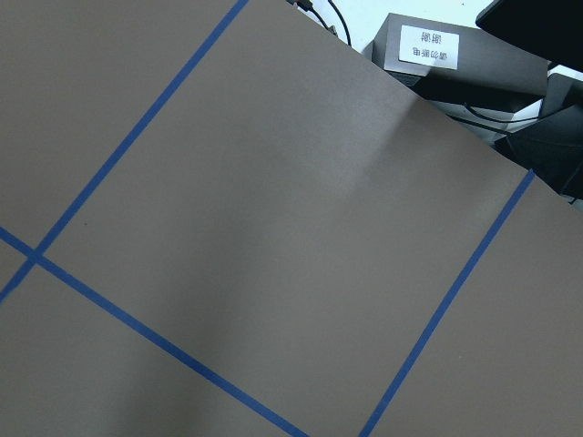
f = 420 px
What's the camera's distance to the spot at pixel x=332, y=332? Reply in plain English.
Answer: The spot at pixel x=332, y=332 lies at roughly 0.465 meters from the camera.
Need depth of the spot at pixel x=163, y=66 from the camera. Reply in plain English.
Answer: The spot at pixel x=163, y=66 lies at roughly 0.475 meters from the camera.
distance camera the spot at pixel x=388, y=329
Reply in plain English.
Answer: The range from the camera to the spot at pixel x=388, y=329 is 0.472 meters.
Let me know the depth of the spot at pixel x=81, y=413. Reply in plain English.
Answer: Along the camera's viewing axis, the spot at pixel x=81, y=413 is 0.430 meters out.
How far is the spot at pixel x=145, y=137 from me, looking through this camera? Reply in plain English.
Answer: From where the picture was taken, the spot at pixel x=145, y=137 is about 0.466 meters away.
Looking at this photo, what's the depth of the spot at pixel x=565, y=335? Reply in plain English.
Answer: The estimated depth of the spot at pixel x=565, y=335 from the camera is 0.492 meters.
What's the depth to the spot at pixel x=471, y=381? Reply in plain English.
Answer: The depth of the spot at pixel x=471, y=381 is 0.476 meters.
